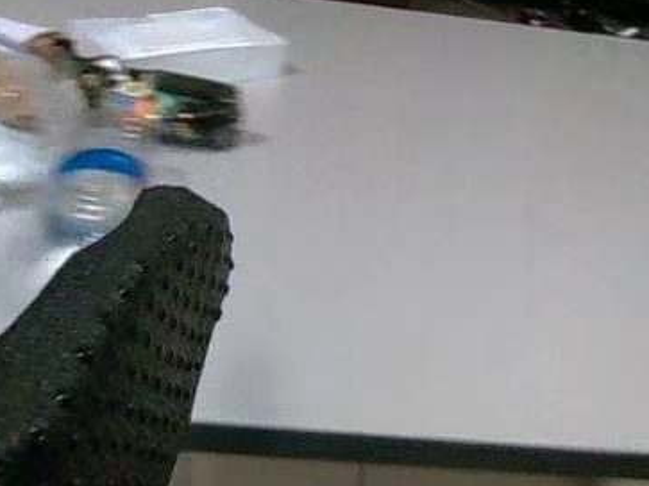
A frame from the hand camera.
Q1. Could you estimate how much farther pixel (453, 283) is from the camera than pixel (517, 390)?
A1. 6.3 centimeters

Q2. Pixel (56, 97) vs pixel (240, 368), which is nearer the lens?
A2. pixel (240, 368)

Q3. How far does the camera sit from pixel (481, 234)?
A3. 43.7 centimeters

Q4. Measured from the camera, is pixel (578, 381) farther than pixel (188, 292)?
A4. yes

